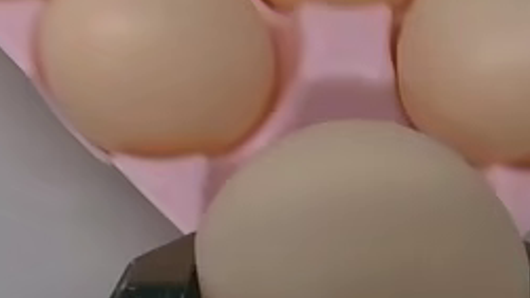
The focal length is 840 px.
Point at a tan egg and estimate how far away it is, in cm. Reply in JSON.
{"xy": [159, 66], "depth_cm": 13.7}
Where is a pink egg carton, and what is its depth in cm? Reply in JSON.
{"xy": [336, 53], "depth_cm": 14.9}
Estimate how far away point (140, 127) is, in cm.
14.0
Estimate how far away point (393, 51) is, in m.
0.152
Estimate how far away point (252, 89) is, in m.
0.148
